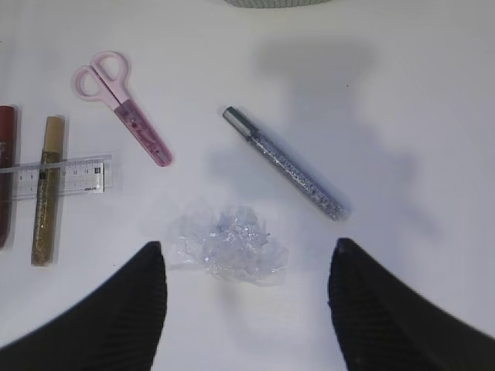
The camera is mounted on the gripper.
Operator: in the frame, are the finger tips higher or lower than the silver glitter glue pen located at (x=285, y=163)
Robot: Lower.
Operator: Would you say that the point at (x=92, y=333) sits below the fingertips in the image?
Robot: Yes.
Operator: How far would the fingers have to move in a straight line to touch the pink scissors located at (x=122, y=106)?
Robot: 0.258 m.
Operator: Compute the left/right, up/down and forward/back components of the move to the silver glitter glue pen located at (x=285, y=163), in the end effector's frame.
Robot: Right 0.036 m, down 0.047 m, forward 0.180 m.
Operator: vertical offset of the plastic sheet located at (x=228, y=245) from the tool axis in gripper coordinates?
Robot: Down 0.112 m.
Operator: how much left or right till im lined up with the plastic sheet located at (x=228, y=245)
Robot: Left 0.011 m.
